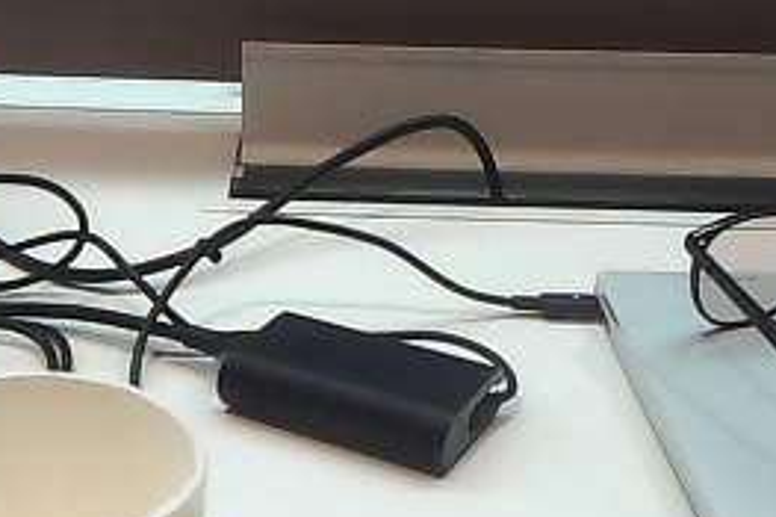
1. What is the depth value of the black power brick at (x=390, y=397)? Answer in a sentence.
The distance between the lens and the black power brick at (x=390, y=397) is 17.8 in.
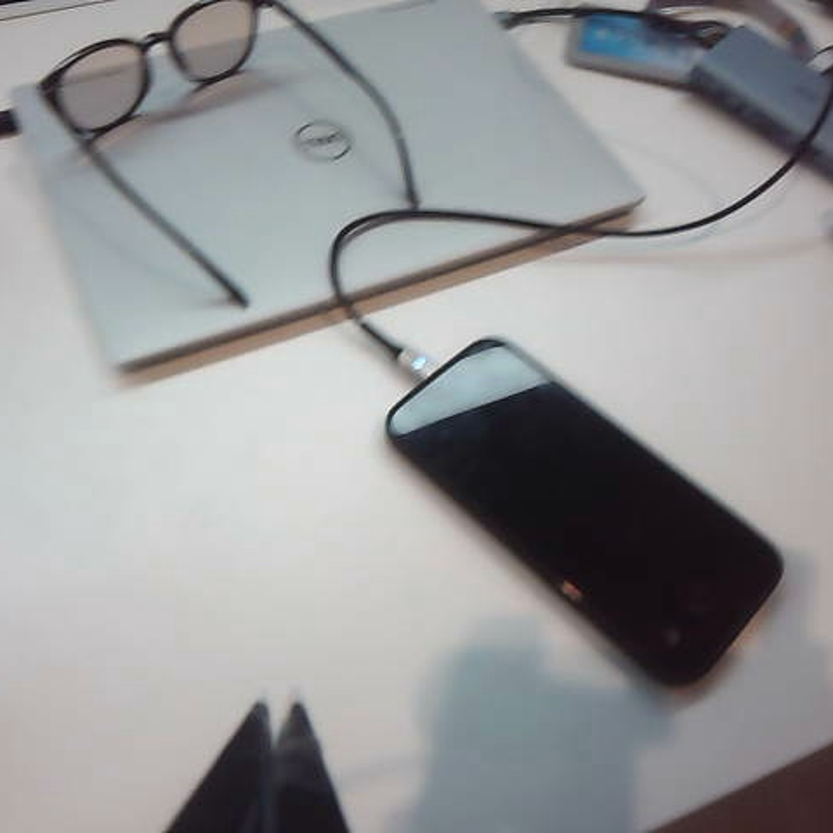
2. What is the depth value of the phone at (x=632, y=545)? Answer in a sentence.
The distance between the lens and the phone at (x=632, y=545) is 12.7 in.
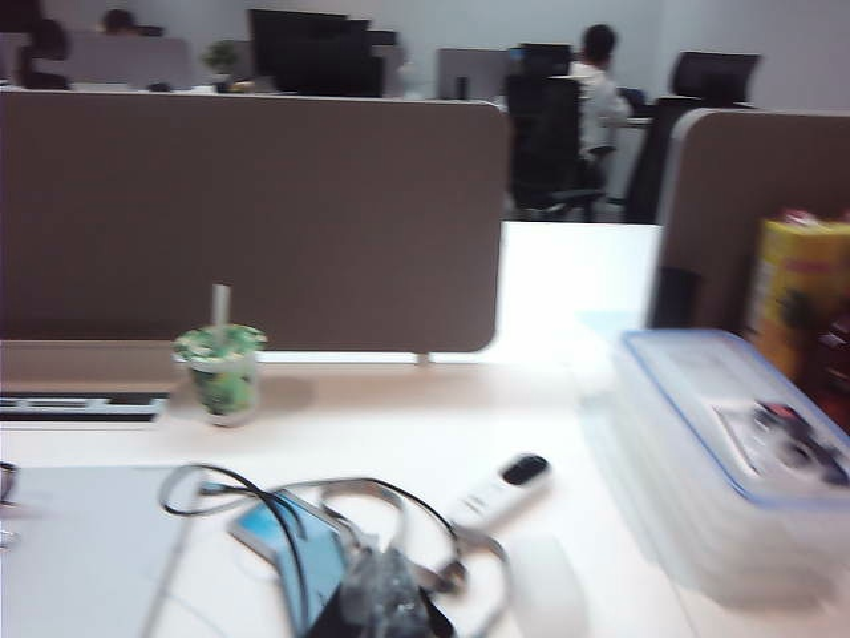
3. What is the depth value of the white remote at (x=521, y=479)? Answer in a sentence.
The distance between the lens and the white remote at (x=521, y=479) is 23.5 in.
